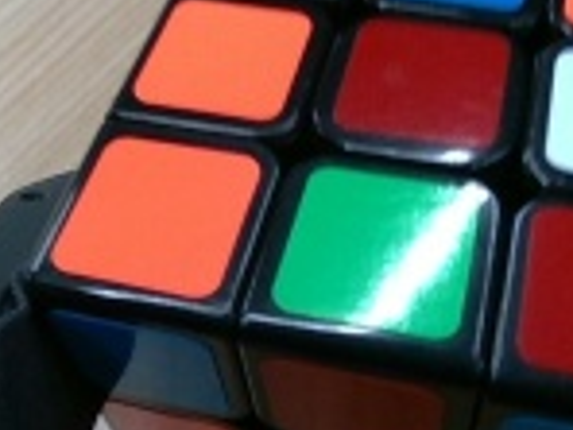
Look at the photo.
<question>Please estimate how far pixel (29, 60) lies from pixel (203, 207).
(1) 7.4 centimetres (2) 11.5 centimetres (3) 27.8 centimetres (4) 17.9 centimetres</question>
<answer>(2) 11.5 centimetres</answer>
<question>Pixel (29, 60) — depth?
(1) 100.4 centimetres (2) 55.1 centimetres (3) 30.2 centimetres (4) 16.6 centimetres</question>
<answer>(4) 16.6 centimetres</answer>
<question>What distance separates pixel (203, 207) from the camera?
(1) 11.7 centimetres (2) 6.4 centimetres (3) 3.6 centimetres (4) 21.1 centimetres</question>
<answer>(2) 6.4 centimetres</answer>
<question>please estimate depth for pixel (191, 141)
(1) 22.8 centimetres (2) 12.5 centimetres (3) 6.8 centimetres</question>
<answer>(3) 6.8 centimetres</answer>
